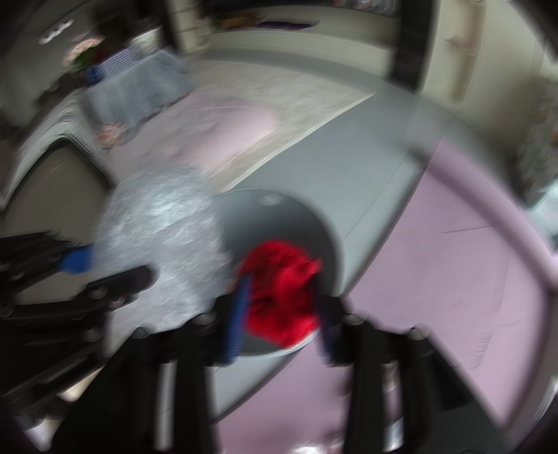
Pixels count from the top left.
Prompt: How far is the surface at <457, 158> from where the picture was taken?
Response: roughly 53 cm

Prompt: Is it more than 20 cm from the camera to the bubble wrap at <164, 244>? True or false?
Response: false

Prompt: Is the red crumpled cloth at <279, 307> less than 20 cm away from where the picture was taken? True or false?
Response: true

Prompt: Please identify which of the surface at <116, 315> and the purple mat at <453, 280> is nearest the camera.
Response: the surface at <116, 315>

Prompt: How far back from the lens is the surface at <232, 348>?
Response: roughly 7 cm

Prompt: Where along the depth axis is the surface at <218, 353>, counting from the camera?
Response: roughly 6 cm

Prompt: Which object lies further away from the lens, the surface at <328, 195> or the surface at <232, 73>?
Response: the surface at <232, 73>

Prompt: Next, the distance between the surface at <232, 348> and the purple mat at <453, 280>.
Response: roughly 65 cm

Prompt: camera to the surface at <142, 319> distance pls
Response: roughly 13 cm

